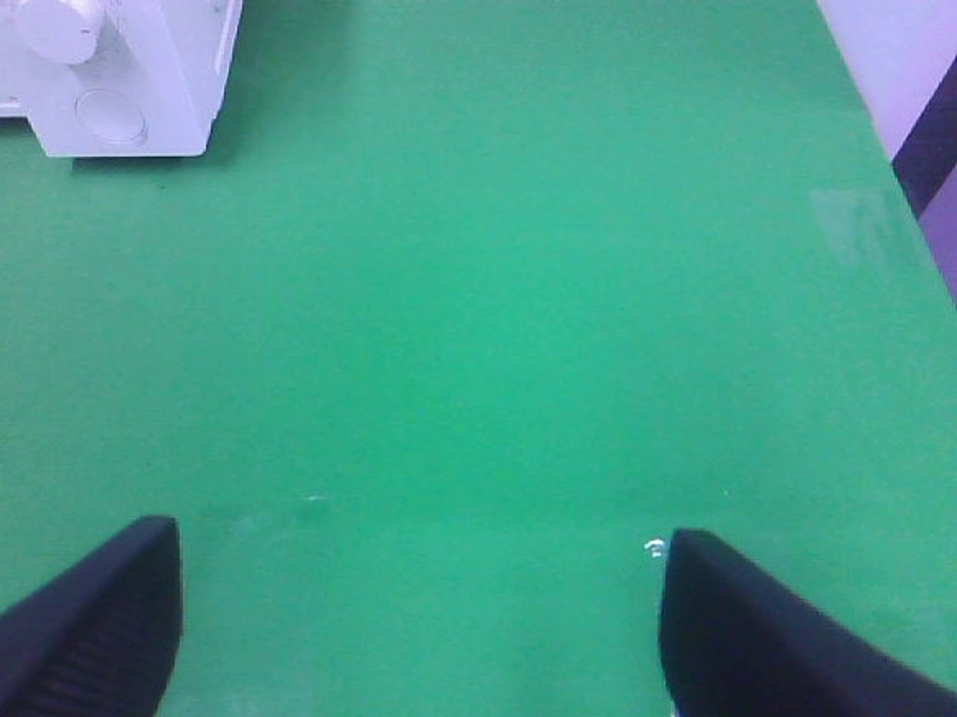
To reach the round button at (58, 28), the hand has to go left.
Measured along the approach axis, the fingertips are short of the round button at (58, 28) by 31.4 centimeters.
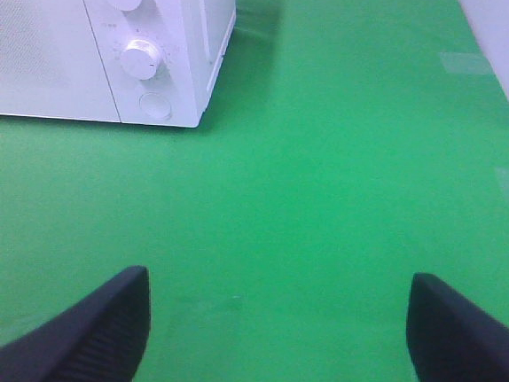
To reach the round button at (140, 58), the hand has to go left.
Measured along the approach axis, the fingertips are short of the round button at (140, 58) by 35.6 centimeters.
